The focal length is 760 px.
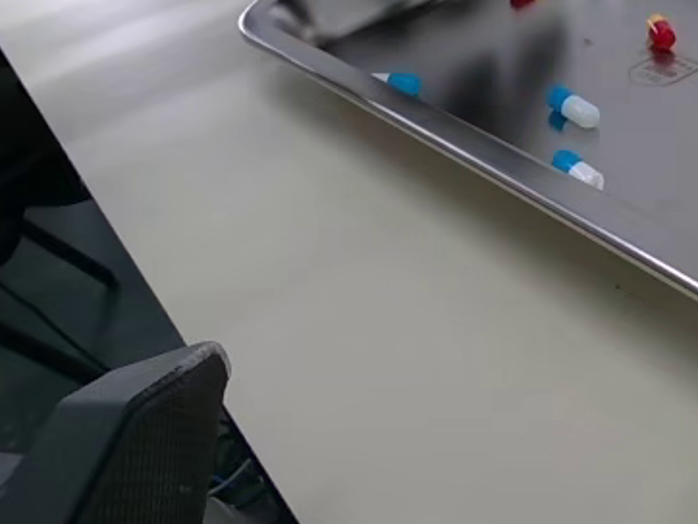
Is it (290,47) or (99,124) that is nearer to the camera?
(290,47)

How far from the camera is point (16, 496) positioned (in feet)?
0.215

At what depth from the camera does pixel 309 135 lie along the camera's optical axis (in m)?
0.276

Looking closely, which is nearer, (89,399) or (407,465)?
(89,399)

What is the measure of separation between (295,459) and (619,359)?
72 millimetres

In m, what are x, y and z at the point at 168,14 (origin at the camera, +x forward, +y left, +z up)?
(0.432, 0.096, 0.133)

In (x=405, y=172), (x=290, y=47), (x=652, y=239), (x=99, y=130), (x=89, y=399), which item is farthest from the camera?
(x=99, y=130)

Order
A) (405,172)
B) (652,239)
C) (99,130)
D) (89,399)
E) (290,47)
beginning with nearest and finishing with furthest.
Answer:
(89,399), (652,239), (405,172), (290,47), (99,130)

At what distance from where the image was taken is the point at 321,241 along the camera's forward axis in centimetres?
22.0

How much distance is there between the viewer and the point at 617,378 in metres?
0.151

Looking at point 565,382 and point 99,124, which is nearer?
point 565,382

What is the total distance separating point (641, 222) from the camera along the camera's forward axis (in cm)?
15.1

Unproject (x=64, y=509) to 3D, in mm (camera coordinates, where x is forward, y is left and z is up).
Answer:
(63, 23, -20)

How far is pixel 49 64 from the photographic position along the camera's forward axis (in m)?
0.413

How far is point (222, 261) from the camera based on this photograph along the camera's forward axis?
22.4 centimetres

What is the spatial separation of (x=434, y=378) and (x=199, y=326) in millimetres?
69

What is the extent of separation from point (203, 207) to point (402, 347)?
10.4 centimetres

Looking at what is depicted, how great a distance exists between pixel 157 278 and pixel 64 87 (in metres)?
0.192

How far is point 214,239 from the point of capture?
234 mm

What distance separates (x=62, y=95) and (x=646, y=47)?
0.261 meters

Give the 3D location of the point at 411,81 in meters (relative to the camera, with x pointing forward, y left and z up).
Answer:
(0.277, -0.023, 0.065)

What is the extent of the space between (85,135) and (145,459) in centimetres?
27.4

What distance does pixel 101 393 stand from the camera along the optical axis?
8.0 centimetres
